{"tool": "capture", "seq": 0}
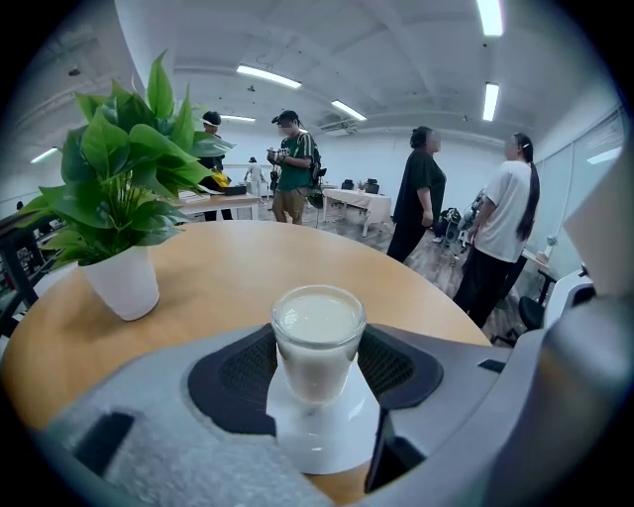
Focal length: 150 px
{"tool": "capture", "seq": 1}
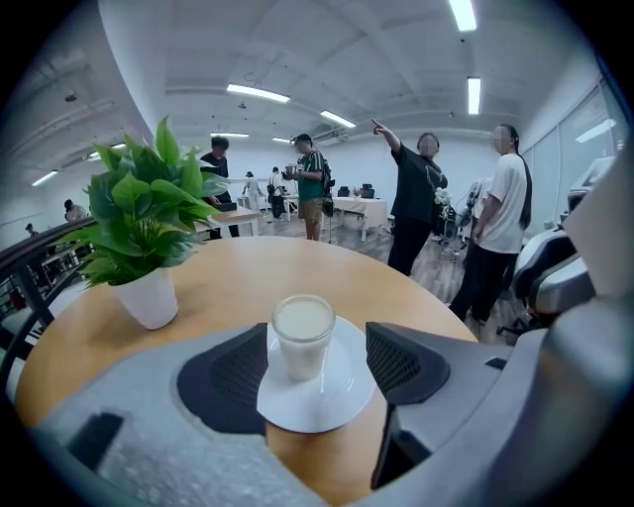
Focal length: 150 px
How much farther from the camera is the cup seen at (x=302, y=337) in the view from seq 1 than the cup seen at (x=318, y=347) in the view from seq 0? 1.4 inches
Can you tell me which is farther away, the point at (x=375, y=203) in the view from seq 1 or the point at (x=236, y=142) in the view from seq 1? the point at (x=236, y=142) in the view from seq 1
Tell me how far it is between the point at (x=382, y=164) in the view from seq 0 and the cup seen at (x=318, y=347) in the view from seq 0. about 216.5 inches
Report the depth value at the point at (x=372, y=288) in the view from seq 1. about 11.7 inches
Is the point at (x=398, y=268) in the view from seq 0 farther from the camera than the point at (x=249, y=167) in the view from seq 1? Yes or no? no
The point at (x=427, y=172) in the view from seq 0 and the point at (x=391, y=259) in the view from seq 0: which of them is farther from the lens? the point at (x=427, y=172) in the view from seq 0
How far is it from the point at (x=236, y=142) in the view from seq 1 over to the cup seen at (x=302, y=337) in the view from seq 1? about 260.7 inches
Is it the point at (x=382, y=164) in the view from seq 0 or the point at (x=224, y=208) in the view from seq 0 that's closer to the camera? the point at (x=224, y=208) in the view from seq 0
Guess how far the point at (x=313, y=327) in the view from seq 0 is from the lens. about 3.0 inches
